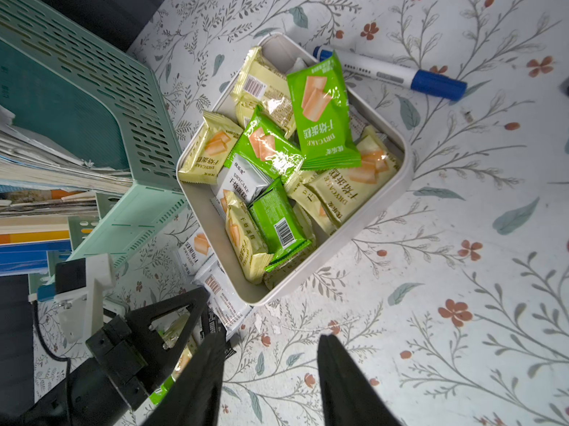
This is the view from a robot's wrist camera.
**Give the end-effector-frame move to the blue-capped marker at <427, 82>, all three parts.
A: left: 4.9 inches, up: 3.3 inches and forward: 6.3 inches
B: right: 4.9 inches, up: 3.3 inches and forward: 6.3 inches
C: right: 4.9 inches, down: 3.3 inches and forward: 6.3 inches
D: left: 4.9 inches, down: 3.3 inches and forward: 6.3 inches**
B

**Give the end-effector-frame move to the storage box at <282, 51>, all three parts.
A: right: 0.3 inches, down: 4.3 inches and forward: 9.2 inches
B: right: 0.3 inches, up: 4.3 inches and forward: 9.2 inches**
B

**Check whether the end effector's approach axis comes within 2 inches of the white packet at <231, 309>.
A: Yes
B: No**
B

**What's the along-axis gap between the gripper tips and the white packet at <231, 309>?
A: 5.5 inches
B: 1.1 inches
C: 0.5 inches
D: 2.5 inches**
A

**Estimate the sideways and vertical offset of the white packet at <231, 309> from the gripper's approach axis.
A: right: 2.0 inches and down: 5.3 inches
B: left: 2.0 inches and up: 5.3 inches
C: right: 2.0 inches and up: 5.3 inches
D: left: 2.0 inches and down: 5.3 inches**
D

